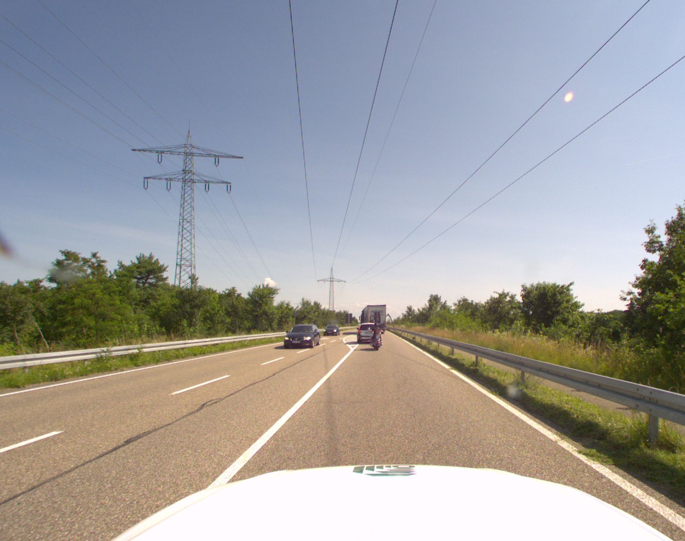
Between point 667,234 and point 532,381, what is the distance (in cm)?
1655

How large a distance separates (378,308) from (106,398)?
45.1 metres

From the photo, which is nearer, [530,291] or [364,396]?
[364,396]

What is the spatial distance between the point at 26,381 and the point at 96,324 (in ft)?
44.8

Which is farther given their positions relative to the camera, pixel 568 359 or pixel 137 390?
pixel 568 359

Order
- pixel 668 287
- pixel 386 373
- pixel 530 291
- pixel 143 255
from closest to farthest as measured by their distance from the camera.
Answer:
pixel 386 373 → pixel 668 287 → pixel 530 291 → pixel 143 255

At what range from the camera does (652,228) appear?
18435mm

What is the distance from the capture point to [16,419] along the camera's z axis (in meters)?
6.56

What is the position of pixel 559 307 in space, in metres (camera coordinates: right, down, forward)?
(18.67, 3.06, 30.77)

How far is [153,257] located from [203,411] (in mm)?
61075

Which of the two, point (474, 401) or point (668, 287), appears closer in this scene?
point (474, 401)

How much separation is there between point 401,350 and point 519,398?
1334cm

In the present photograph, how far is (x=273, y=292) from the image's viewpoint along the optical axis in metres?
45.7

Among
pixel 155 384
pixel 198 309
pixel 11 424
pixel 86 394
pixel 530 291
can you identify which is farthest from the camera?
pixel 530 291

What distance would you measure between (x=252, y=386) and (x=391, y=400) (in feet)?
12.2

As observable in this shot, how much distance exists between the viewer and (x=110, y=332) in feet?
73.8

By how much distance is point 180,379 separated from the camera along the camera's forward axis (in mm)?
10669

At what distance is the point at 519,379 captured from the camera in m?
7.91

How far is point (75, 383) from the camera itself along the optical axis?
1039cm

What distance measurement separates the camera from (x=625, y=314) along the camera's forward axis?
1596 cm

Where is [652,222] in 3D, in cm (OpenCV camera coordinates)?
(1588, -246, 1847)

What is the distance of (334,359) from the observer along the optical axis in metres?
15.8

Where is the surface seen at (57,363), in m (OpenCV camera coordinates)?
(-8.18, 2.72, 11.62)
